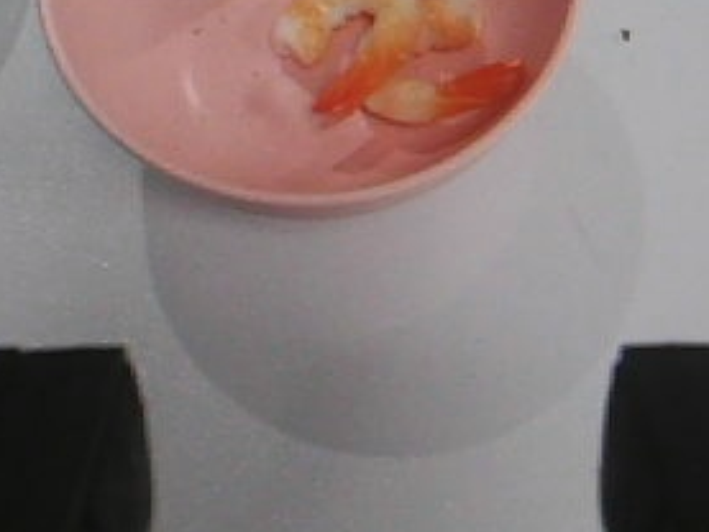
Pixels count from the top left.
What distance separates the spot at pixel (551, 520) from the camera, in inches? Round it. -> 13 inches
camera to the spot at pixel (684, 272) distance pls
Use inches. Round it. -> 13 inches
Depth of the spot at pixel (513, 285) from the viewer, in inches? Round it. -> 13 inches
